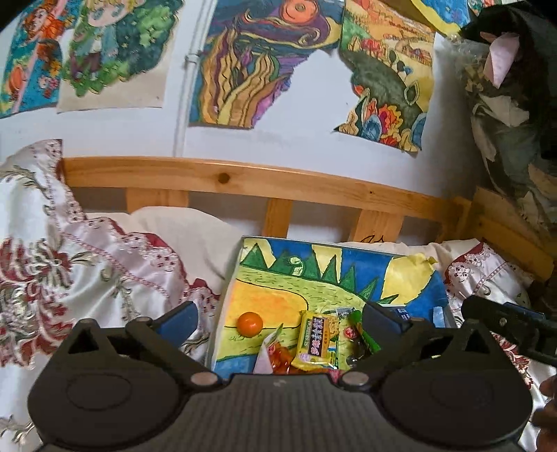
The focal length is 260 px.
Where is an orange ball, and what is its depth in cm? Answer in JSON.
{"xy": [250, 323], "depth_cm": 32.1}
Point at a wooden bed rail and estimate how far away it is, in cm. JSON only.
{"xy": [244, 180], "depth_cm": 43.7}
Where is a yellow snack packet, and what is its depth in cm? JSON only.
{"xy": [316, 339], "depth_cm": 30.8}
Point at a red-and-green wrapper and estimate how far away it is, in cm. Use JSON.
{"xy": [355, 336], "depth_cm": 33.7}
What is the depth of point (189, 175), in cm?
41.3
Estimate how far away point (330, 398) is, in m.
0.052
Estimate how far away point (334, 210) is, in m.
0.522
